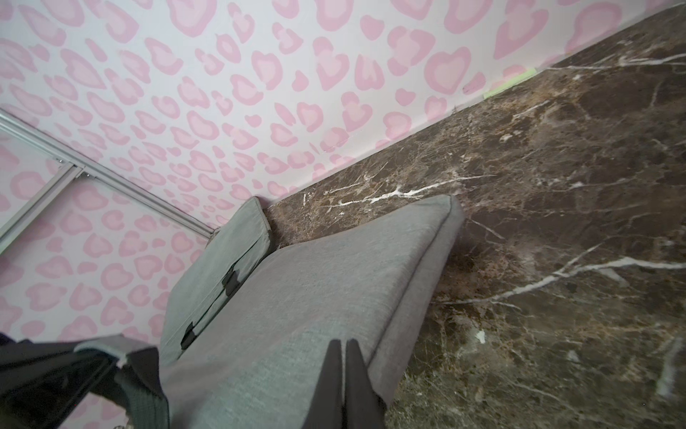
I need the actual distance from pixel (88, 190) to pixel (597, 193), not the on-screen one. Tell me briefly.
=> Roughly 109.0 centimetres in a straight line.
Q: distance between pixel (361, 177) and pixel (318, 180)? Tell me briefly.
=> 14.3 centimetres or so.
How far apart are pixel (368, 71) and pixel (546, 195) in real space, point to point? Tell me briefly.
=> approx 32.5 centimetres
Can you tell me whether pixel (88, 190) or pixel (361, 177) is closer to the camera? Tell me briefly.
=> Looks like pixel (361, 177).
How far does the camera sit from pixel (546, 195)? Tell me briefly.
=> 27.5 centimetres from the camera.
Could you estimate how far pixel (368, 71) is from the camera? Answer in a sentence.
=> It's 42.9 centimetres away.
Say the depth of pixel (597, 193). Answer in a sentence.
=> I'd estimate 24.7 centimetres.
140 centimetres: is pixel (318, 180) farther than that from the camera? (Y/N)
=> N
